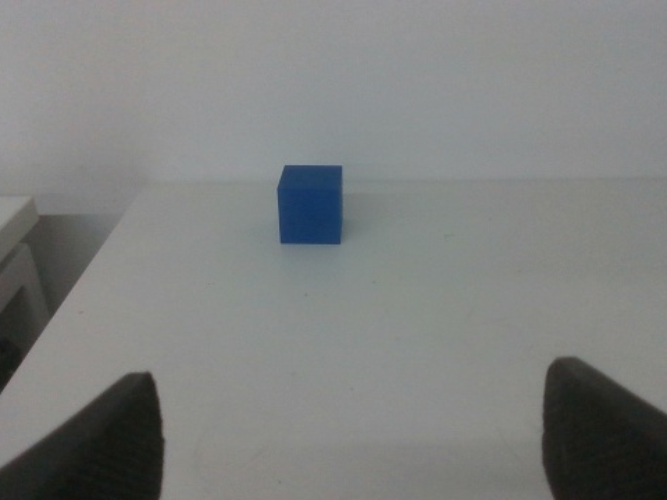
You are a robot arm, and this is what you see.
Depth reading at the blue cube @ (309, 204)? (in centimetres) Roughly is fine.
I'd say 51 cm.

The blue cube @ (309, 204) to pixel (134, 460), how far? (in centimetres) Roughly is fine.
About 42 cm, straight-line.

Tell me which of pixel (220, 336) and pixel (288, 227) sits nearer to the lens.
pixel (220, 336)

